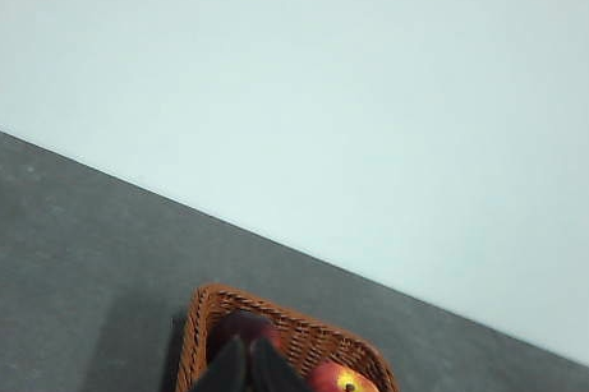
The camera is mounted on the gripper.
Could you work out how far sideways the hand needs to shift to line up with the brown wicker basket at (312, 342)? Reply in plain English.
=> 0.057m to the right, more or less.
Say the depth of the brown wicker basket. Reply in plain English.
=> Approximately 0.540m.
